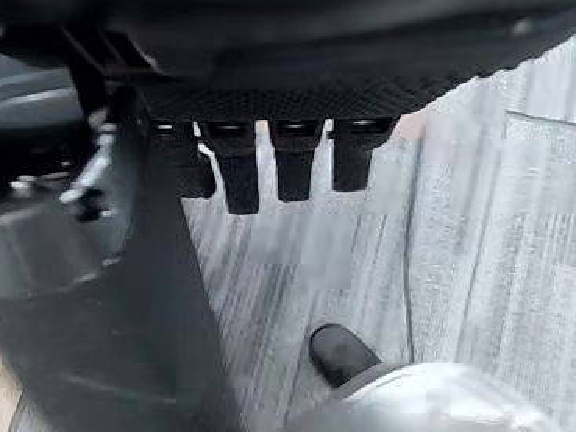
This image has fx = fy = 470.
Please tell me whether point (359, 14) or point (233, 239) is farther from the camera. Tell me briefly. I think point (233, 239).
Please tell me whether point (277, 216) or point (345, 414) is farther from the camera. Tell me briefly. I think point (277, 216).
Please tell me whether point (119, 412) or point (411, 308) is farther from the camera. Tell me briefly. I think point (411, 308).
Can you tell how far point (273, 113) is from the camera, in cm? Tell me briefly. About 7.2 centimeters from the camera.
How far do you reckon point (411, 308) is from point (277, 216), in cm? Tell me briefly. My estimate is 20.8 centimeters.
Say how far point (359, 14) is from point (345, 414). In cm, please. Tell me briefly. Estimated: 11.0 centimeters.
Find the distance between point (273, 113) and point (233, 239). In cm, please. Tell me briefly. Somewhere around 55.7 centimeters.
